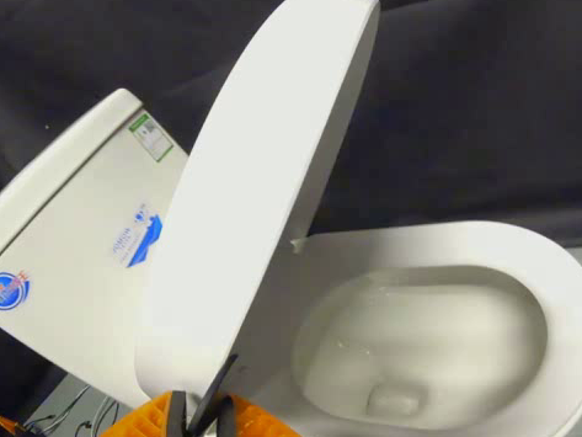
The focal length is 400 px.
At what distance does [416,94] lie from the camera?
60.2 centimetres

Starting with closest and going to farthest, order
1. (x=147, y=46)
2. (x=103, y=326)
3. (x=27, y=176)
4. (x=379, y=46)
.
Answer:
(x=27, y=176) → (x=103, y=326) → (x=379, y=46) → (x=147, y=46)

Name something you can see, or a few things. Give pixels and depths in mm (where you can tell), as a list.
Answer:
- toilet lid [255, 180]
- bowl [450, 352]
- tank [70, 249]: 377 mm

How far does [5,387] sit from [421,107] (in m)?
1.371

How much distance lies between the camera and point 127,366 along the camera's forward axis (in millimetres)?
404

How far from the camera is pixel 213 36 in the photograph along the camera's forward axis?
0.634 m

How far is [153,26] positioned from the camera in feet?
2.119

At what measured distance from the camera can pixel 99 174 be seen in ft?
1.375

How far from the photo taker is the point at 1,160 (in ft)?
3.327

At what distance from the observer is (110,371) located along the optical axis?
388 millimetres

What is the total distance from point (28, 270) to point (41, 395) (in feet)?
3.429

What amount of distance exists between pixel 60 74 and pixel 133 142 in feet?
1.831

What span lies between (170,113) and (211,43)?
22.0cm

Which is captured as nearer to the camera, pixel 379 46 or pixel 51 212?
pixel 51 212

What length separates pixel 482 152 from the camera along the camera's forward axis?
0.633 meters

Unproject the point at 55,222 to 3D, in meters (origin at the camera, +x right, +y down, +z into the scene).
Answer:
(-0.242, 0.003, 0.367)

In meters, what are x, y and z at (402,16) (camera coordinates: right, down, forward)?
(0.182, -0.336, 0.512)
